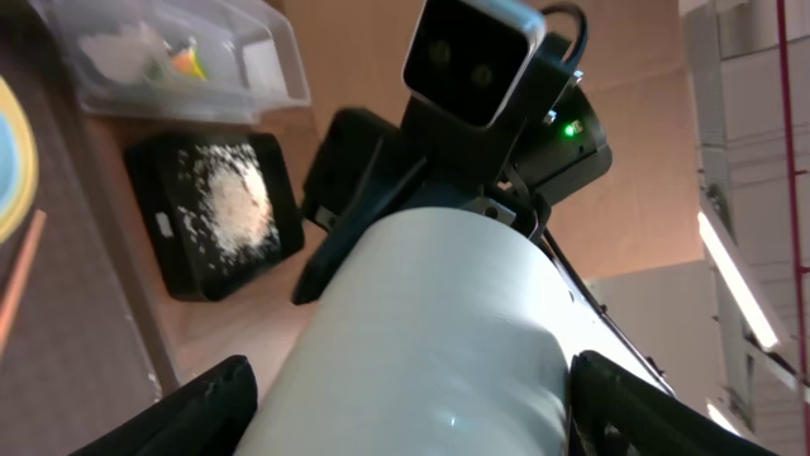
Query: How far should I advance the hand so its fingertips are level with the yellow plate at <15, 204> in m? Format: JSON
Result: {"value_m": 0.173}
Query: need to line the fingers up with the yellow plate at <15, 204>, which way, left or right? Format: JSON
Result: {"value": "left"}
